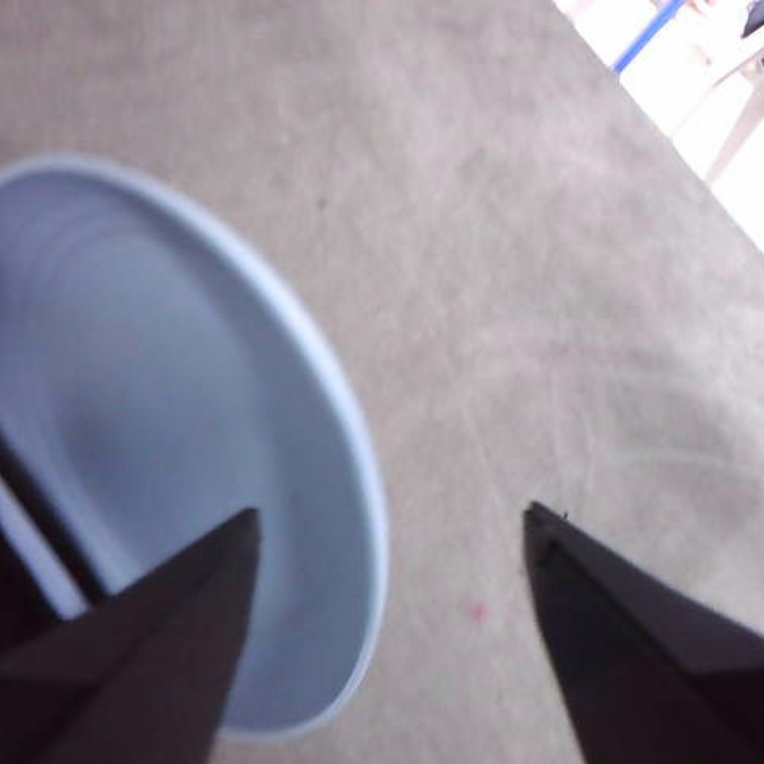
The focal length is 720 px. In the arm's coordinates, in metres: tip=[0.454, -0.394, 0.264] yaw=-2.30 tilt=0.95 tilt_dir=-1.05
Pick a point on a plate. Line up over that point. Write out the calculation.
Plate: at (144, 400)
Where the gripper would land: (173, 709)
Gap right in the image ~ -0.040 m
Gap up in the image ~ 0.087 m
Image right, in the arm's axes = (cos(yaw), sin(yaw)) = (cos(-2.30), sin(-2.30)) = (-0.666, -0.746)
Image up, in the arm's axes = (-sin(yaw), cos(yaw)) = (0.746, -0.666)
Move = gap right * image right + gap up * image up = -0.040 * (-0.666, -0.746) + 0.087 * (0.746, -0.666) = (0.092, -0.028) m
Target = tip + move = (0.454, -0.394) + (0.092, -0.028) = (0.546, -0.422) m
Length of the move = sqrt(0.092**2 + (-0.028)**2) = 0.096 m
Lined up already (within 0.02 m)? 0.096 >= 0.02, so no
